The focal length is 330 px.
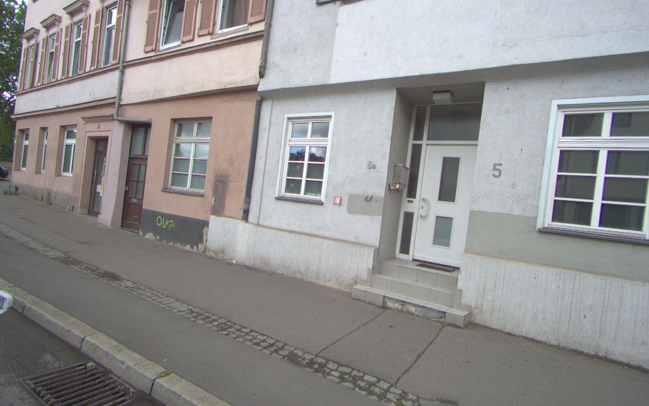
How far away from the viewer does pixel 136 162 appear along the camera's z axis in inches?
386

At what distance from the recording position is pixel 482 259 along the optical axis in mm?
4646

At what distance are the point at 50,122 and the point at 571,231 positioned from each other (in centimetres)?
1693

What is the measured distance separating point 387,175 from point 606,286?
125 inches

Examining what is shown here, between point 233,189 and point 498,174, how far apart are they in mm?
5243

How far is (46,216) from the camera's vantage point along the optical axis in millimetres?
10288

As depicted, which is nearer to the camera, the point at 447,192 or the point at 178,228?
the point at 447,192

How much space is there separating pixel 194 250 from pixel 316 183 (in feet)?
11.5

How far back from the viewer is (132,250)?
7.38m

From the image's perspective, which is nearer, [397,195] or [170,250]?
[397,195]

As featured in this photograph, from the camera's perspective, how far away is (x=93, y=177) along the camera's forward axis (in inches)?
441

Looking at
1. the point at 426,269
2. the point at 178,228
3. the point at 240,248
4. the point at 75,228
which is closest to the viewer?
the point at 426,269

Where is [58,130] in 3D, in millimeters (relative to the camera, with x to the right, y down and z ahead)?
(-10031, -2936, 12532)

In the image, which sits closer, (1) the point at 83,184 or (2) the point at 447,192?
(2) the point at 447,192

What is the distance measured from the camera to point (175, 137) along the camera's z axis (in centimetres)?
880

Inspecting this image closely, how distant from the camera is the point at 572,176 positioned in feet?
14.3

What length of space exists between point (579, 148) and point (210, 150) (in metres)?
7.00

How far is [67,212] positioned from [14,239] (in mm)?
5021

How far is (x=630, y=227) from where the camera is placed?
159 inches

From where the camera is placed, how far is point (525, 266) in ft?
14.4

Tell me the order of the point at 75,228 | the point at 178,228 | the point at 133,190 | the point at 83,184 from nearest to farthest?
the point at 178,228 < the point at 75,228 < the point at 133,190 < the point at 83,184

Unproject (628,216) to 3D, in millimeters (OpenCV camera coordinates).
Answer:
(3685, 55, 4067)

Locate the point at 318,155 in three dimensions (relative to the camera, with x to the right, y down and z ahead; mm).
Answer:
(-158, -1106, 6764)
